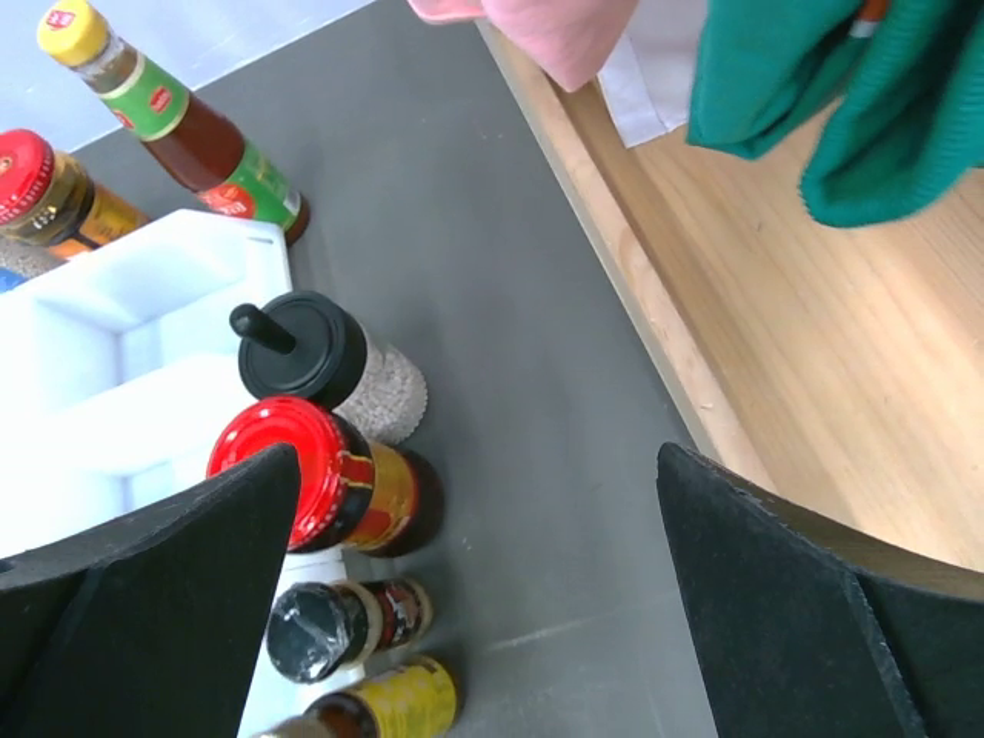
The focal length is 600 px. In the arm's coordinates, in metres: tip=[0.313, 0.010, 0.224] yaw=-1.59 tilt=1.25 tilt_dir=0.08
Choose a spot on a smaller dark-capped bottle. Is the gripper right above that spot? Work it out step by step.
Smaller dark-capped bottle: at (331, 628)
Going straight down, the gripper lands at: (587, 539)
Gap right in the picture ~ -0.096 m
Gap up in the picture ~ -0.045 m
Picture right, in the arm's axes = (cos(yaw), sin(yaw)) = (cos(-1.59), sin(-1.59)) = (-0.019, -1.000)
Picture up, in the arm's axes = (-sin(yaw), cos(yaw)) = (1.000, -0.019)
Move = gap right * picture right + gap up * picture up = -0.096 * (-0.019, -1.000) + (-0.045) * (1.000, -0.019) = (-0.043, 0.097) m
Target = tip + move = (0.313, 0.010) + (-0.043, 0.097) = (0.270, 0.107) m
Distance to move = sqrt((-0.043)**2 + 0.097**2) = 0.106 m
Lined up (within 0.02 m)? 0.106 >= 0.02, so no
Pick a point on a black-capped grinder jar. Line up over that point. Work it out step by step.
Black-capped grinder jar: at (331, 371)
Going straight down, the gripper lands at: (587, 539)
Gap right in the picture ~ -0.104 m
Gap up in the picture ~ 0.069 m
Picture right, in the arm's axes = (cos(yaw), sin(yaw)) = (cos(-1.59), sin(-1.59)) = (-0.019, -1.000)
Picture up, in the arm's axes = (-sin(yaw), cos(yaw)) = (1.000, -0.019)
Move = gap right * picture right + gap up * picture up = -0.104 * (-0.019, -1.000) + 0.069 * (1.000, -0.019) = (0.071, 0.103) m
Target = tip + move = (0.313, 0.010) + (0.071, 0.103) = (0.384, 0.113) m
Distance to move = sqrt(0.071**2 + 0.103**2) = 0.125 m
Already lined up (within 0.02 m)? 0.125 >= 0.02, so no
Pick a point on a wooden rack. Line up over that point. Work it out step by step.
Wooden rack: at (769, 308)
Going straight down, the gripper lands at: (587, 539)
Gap right in the picture ~ 0.112 m
Gap up in the picture ~ 0.125 m
Picture right, in the arm's axes = (cos(yaw), sin(yaw)) = (cos(-1.59), sin(-1.59)) = (-0.019, -1.000)
Picture up, in the arm's axes = (-sin(yaw), cos(yaw)) = (1.000, -0.019)
Move = gap right * picture right + gap up * picture up = 0.112 * (-0.019, -1.000) + 0.125 * (1.000, -0.019) = (0.123, -0.114) m
Target = tip + move = (0.313, 0.010) + (0.123, -0.114) = (0.436, -0.104) m
Distance to move = sqrt(0.123**2 + (-0.114)**2) = 0.168 m
Already lined up (within 0.02 m)? 0.168 >= 0.02, so no
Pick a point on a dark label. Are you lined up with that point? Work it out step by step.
Dark label: at (355, 505)
Going straight down, the gripper lands at: (587, 539)
Gap right in the picture ~ -0.084 m
Gap up in the picture ~ 0.004 m
Picture right, in the arm's axes = (cos(yaw), sin(yaw)) = (cos(-1.59), sin(-1.59)) = (-0.019, -1.000)
Picture up, in the arm's axes = (-sin(yaw), cos(yaw)) = (1.000, -0.019)
Move = gap right * picture right + gap up * picture up = -0.084 * (-0.019, -1.000) + 0.004 * (1.000, -0.019) = (0.006, 0.084) m
Target = tip + move = (0.313, 0.010) + (0.006, 0.084) = (0.319, 0.094) m
Distance to move = sqrt(0.006**2 + 0.084**2) = 0.084 m
Lined up (within 0.02 m)? 0.084 >= 0.02, so no
